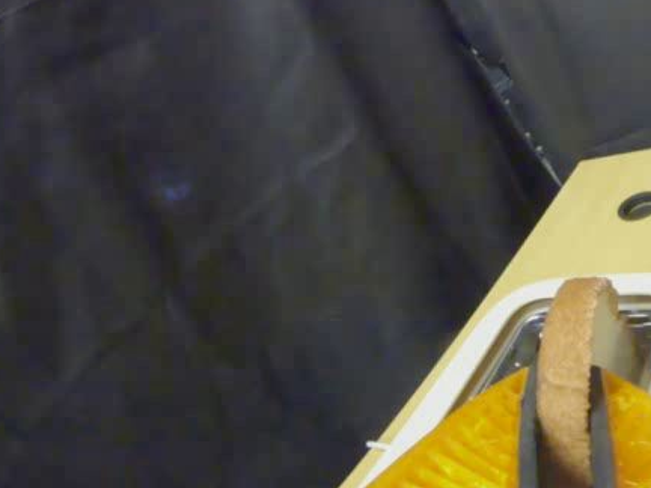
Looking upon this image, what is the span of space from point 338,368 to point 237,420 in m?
0.16

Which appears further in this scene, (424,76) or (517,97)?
(517,97)

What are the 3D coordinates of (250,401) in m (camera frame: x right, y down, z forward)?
(-0.115, 0.222, 0.604)

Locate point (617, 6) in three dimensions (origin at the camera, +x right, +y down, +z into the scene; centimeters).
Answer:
(39.9, -41.1, 55.7)

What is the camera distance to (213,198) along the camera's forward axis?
0.59 m

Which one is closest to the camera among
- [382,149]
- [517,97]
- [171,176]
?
[171,176]

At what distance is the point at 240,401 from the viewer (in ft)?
1.97

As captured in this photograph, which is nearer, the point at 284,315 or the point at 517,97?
the point at 284,315

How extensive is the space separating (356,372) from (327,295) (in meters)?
0.12

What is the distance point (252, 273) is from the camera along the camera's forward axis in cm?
60.8

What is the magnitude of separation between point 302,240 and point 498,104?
424 millimetres

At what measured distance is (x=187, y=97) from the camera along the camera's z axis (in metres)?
0.58

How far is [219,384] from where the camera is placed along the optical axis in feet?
1.94

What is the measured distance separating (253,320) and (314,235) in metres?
0.14

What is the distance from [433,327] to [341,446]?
236mm

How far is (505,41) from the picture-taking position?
2.268 feet

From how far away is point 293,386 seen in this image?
0.62 meters

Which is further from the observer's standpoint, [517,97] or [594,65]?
[517,97]

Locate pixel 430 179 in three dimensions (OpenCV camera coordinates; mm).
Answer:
(146, -102, 675)

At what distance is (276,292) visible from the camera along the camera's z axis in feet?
2.02

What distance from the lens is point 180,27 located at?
22.32 inches

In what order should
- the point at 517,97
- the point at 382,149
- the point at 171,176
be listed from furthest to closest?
the point at 517,97 → the point at 382,149 → the point at 171,176

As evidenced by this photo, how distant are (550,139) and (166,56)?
2.070 feet
